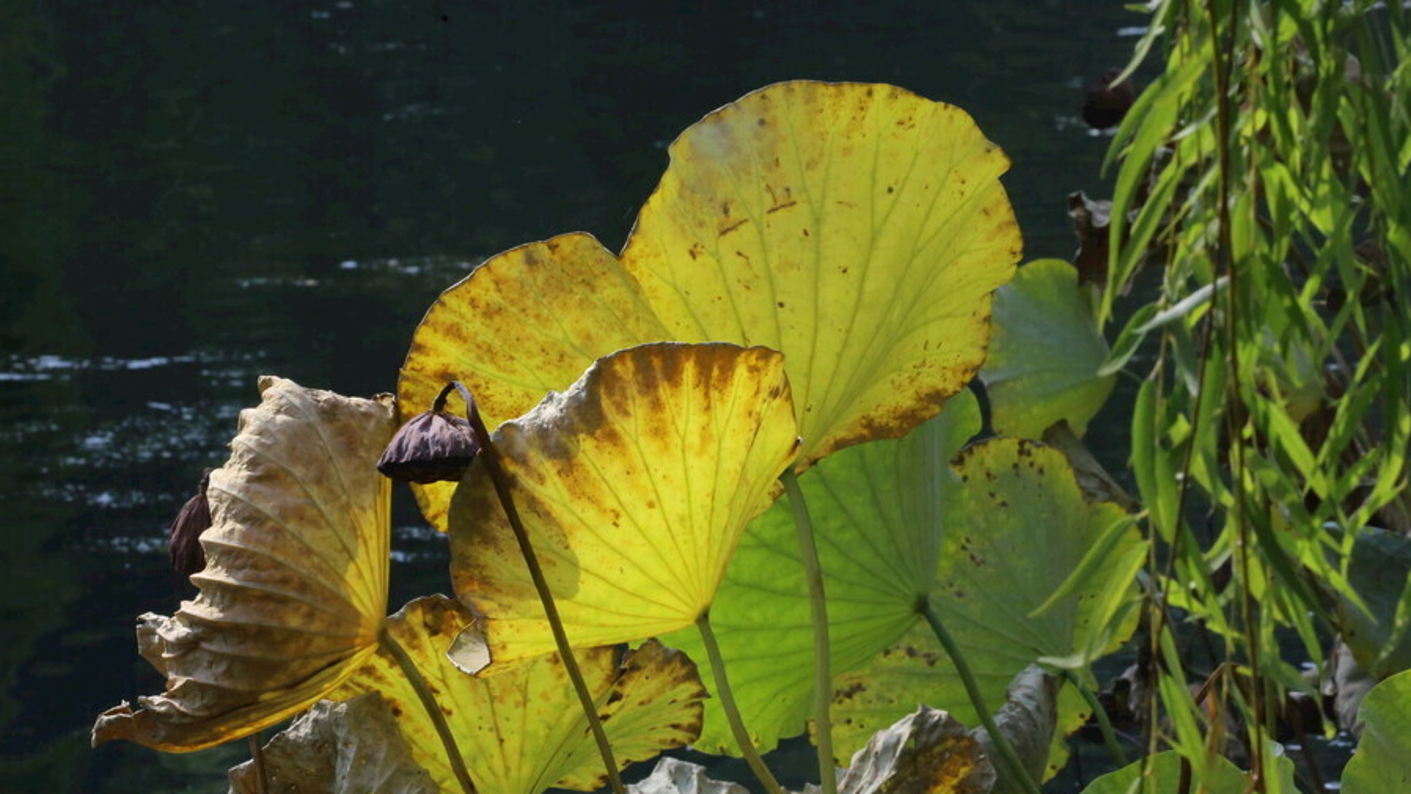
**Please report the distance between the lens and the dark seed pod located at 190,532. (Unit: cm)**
214.7 cm

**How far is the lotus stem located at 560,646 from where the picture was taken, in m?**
2.095 m

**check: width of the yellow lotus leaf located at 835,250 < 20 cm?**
Nope

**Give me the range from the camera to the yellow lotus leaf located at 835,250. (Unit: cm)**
232.1 cm

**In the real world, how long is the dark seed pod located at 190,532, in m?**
0.085 m

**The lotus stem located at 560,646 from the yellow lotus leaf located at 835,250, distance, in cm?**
45.9 cm

